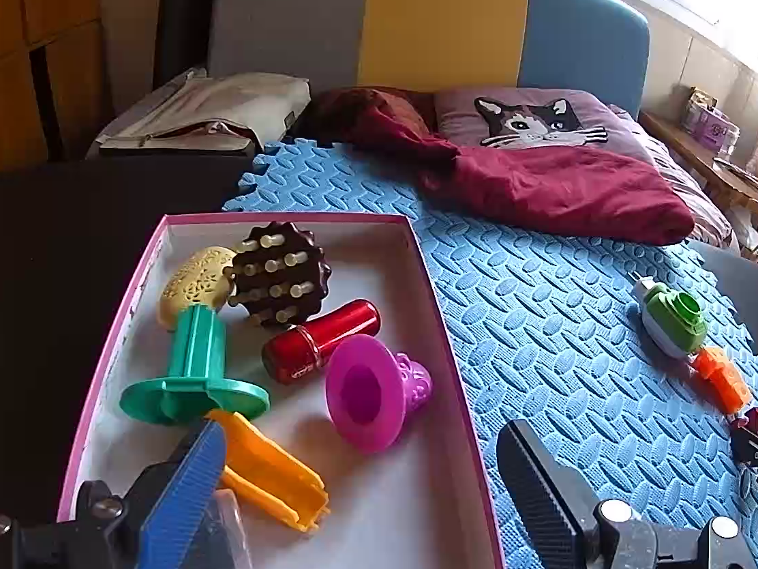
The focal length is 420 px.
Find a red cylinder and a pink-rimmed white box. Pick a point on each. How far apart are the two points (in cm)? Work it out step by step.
Red cylinder: pixel (322, 341), depth ≈ 22.5 cm
Pink-rimmed white box: pixel (459, 413), depth ≈ 20.3 cm
Difference across the image ≈ 7.8 cm
Depth difference = 22.5 − 20.3 = 2.2 cm
Distance = √(difference across the image² + depth difference²) = √(7.8² + 2.2²) = 8.1 cm
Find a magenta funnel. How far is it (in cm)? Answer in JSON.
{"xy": [370, 391], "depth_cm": 20.9}
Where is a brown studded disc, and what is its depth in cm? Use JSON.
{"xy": [278, 276], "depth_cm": 23.8}
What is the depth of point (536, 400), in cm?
24.0
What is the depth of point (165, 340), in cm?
24.2
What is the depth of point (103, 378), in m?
0.19
